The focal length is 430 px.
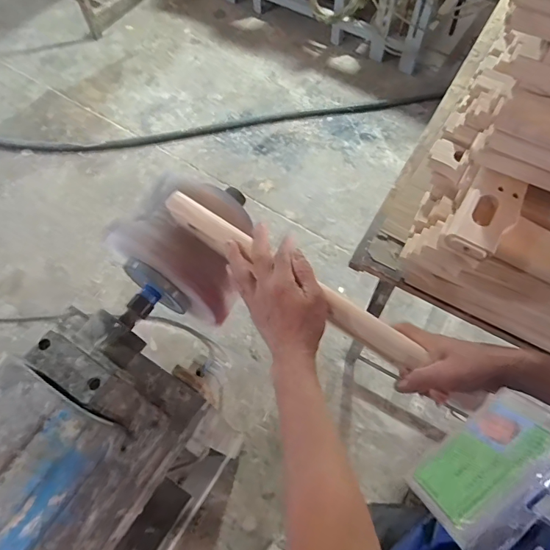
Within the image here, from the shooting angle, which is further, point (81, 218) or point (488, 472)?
point (81, 218)

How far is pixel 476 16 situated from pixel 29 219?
2169 mm

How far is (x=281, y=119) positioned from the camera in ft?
6.69

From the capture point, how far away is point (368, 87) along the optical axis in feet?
7.24

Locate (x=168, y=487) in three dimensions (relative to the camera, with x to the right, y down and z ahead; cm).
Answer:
(-26.2, 52.2, 109.9)

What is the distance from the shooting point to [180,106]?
208.0 cm

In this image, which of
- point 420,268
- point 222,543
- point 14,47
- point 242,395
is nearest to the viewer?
point 420,268

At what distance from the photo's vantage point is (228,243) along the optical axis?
57.9 centimetres

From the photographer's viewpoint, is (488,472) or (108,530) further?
(108,530)

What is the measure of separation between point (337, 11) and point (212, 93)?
77.6 centimetres

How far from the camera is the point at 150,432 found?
67.0cm

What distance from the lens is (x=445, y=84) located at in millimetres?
2197

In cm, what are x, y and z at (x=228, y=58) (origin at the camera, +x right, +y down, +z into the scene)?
(-24.8, -115.4, 222.7)

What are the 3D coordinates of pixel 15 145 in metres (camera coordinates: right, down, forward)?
(-1.146, -0.573, 1.915)

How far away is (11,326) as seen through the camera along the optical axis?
1582mm

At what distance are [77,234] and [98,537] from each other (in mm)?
1337

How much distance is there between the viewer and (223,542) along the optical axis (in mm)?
1284

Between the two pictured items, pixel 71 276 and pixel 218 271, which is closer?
pixel 218 271

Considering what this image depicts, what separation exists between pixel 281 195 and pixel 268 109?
52.3 cm

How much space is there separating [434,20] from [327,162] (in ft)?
2.94

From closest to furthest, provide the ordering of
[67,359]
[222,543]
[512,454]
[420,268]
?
[512,454]
[67,359]
[420,268]
[222,543]

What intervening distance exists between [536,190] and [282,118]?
5.281 feet

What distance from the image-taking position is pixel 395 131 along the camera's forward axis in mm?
1986
